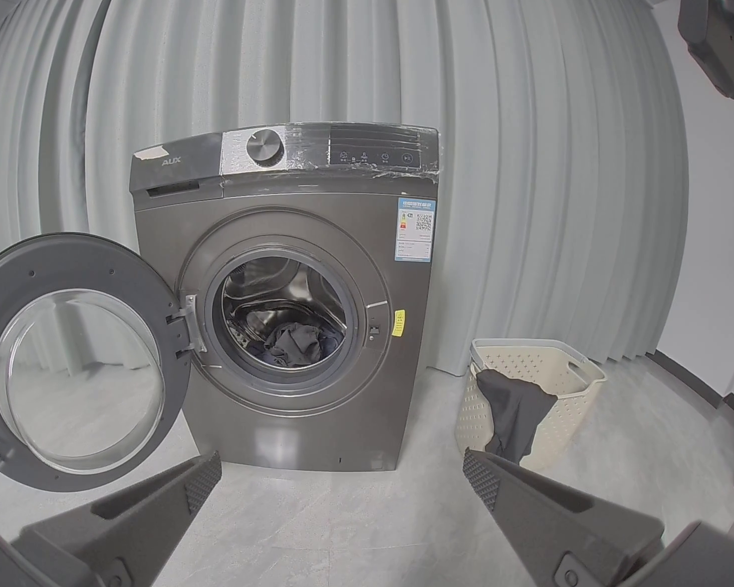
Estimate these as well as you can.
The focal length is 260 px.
> Straight-line distance, the surface at x=194, y=380 to the surface at x=364, y=423? (in cm)
42.2
> Straight-line distance, the surface at x=376, y=92 to the surface at x=313, y=295? (in cm)
73.5
> Straight-line distance, the surface at x=537, y=276 to the surface at x=518, y=135? (in cm)
60.6
> Distance of the surface at x=194, y=380 from the lens? (in cm)
50.5
> What's the range from the camera to the surface at x=313, y=295? (in cm)
77.2
> What's the distance to the surface at x=281, y=459 from the camera position? (in cm)
59.1
